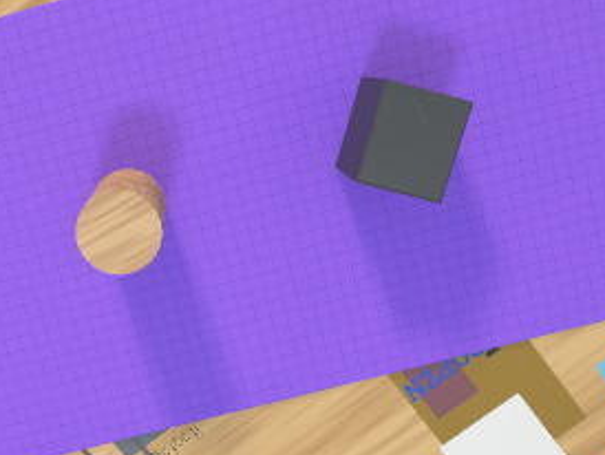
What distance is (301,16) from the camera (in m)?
0.484

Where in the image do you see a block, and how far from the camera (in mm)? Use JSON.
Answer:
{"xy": [402, 138], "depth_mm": 439}

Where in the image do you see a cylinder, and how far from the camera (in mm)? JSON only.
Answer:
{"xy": [122, 221], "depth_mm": 413}

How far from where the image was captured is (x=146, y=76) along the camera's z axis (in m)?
0.479

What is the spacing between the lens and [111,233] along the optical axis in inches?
16.28

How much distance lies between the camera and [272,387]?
52.1 centimetres

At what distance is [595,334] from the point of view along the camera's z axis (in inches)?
21.29

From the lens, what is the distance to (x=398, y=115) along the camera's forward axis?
0.437 metres

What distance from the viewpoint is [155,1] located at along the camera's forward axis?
0.472 meters
